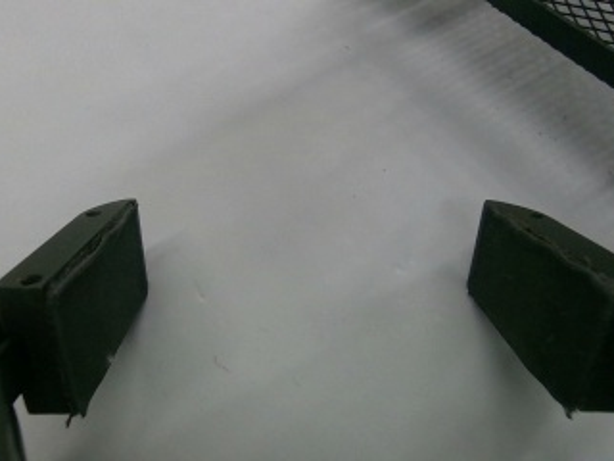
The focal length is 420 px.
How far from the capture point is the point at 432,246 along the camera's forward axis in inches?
5.59

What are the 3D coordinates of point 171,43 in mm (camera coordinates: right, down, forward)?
(-57, -79, 173)

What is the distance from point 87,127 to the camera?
152 mm

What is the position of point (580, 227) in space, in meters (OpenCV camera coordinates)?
(0.095, -0.001, 0.150)

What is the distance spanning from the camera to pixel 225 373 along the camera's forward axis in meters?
0.12

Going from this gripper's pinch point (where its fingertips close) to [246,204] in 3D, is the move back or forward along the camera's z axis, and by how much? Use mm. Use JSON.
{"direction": "forward", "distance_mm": 31}

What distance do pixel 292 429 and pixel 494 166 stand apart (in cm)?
11.5

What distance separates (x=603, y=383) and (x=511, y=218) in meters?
0.04

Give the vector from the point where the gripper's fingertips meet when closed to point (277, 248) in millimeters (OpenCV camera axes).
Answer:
(-13, 4, 26)

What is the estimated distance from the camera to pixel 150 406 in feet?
0.38

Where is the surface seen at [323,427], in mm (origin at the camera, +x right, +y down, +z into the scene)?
(4, 55, 117)

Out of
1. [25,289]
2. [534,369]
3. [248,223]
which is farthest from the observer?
[248,223]

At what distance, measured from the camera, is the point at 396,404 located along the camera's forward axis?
4.77 inches

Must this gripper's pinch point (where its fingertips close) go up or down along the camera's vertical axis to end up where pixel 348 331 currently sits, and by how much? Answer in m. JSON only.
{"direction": "down", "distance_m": 0.029}

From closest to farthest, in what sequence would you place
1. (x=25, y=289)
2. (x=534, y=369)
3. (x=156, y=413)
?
(x=25, y=289) → (x=534, y=369) → (x=156, y=413)

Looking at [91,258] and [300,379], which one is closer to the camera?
[91,258]

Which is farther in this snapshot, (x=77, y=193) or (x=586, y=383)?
(x=77, y=193)

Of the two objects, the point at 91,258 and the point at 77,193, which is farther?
the point at 77,193

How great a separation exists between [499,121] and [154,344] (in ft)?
0.49

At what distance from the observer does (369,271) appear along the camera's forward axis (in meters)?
0.14

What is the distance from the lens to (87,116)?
154 millimetres

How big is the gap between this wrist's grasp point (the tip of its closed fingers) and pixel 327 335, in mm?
34

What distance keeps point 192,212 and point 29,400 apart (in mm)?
79

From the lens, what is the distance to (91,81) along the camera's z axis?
16.1cm

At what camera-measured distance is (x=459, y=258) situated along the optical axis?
0.464 feet

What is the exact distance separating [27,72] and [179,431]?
15.1 centimetres

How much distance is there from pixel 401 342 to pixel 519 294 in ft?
0.14
